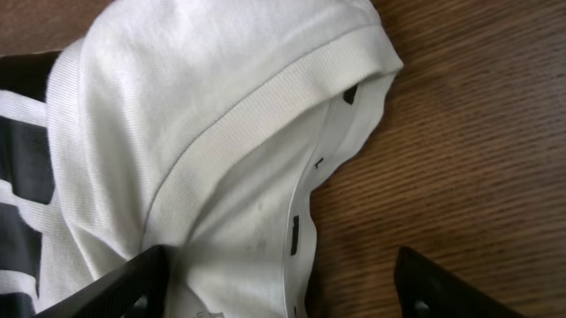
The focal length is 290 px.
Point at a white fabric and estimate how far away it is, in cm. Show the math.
Pixel: (199, 113)
Edges: (51, 148), (342, 162)
Size in the image = sqrt((342 - 51)^2 + (162 - 148)^2) = 291 px
Real size ≈ 10.2 cm
Distance = focal length * real size / size in the image = 290 * 10.2 / 291 = 10.2 cm
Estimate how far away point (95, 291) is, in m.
0.065
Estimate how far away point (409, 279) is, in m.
0.086
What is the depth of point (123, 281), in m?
0.071
